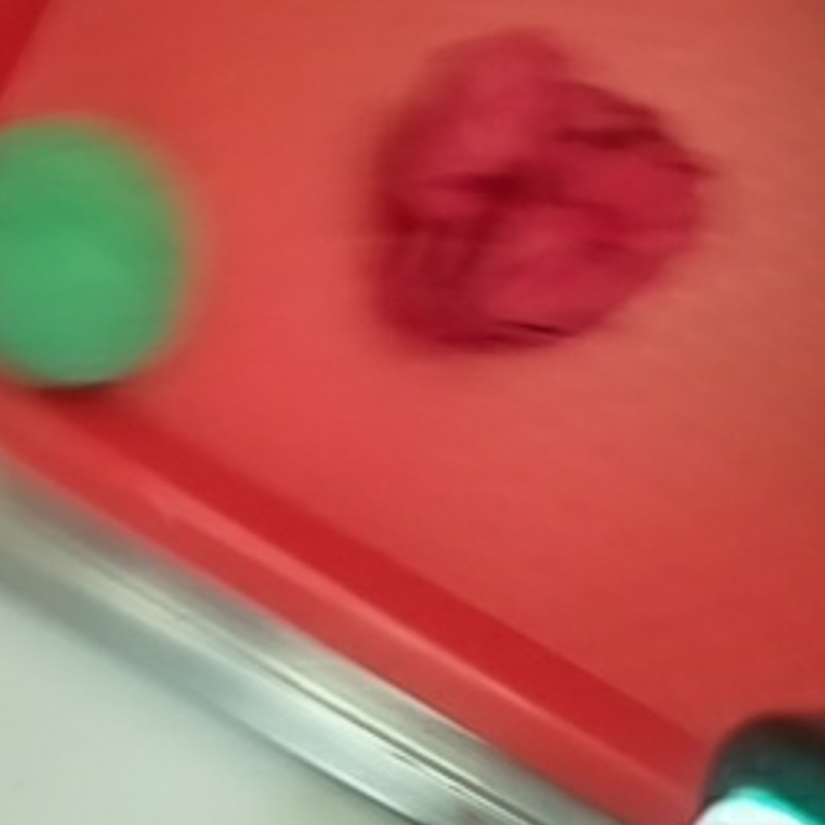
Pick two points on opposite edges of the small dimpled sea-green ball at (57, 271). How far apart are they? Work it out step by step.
Physical size ≈ 4.7 cm
Endpoints: (57, 126), (57, 384)
Apparent size = 384 - 126 = 258 px
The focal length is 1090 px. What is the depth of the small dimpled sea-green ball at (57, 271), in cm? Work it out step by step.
Distance from the camera = focal length * physical size / apparent size = 1090 * 4.7 / 258 = 19.9 cm
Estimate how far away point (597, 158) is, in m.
0.20
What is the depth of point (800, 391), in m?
0.22
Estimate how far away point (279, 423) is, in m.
0.22
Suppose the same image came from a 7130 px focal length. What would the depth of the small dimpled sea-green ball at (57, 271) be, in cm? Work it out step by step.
Distance from the camera = focal length * physical size / apparent size = 7130 * 4.7 / 258 = 129.9 cm
